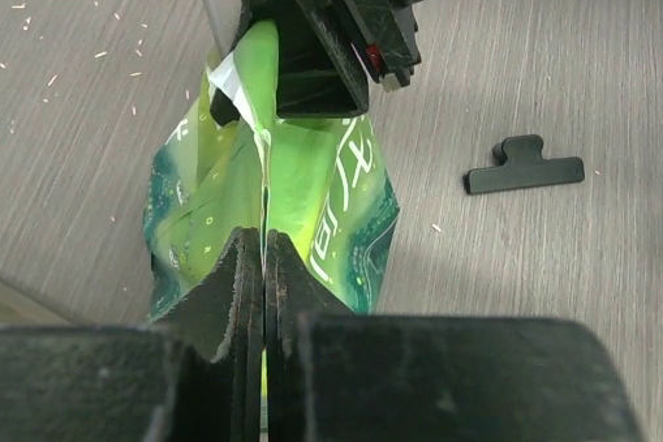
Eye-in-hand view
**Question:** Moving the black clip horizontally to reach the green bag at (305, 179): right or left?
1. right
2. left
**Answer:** 2

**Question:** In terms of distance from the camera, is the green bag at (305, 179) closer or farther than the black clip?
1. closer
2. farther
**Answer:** 1

